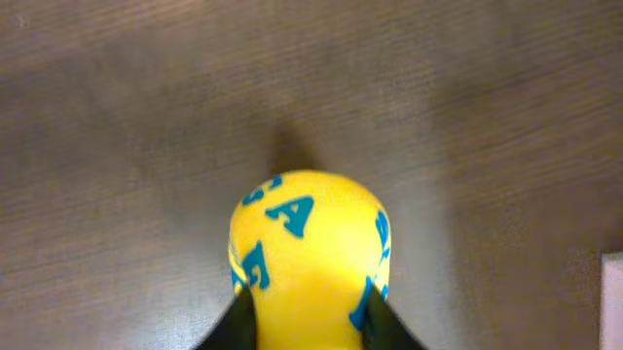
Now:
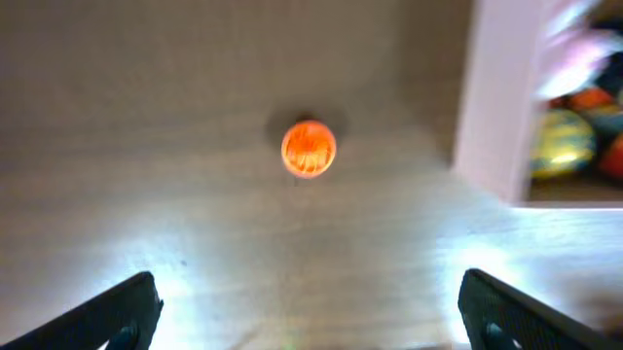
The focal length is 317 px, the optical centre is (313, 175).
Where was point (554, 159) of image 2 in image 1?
out of view
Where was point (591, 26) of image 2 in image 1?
out of view
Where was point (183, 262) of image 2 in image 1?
out of view
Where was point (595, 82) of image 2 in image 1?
out of view
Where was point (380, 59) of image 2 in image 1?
out of view
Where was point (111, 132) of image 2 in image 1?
out of view
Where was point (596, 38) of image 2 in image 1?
out of view
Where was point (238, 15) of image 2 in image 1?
out of view
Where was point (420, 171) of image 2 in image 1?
out of view
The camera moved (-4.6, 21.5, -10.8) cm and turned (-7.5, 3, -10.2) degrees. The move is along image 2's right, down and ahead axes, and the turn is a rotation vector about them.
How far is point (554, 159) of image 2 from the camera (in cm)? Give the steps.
Match in image 1: out of view, so can't triangulate
Depth ≈ 27.1 cm
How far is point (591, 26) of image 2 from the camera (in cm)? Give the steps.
Match in image 1: out of view, so can't triangulate
Depth ≈ 27.4 cm
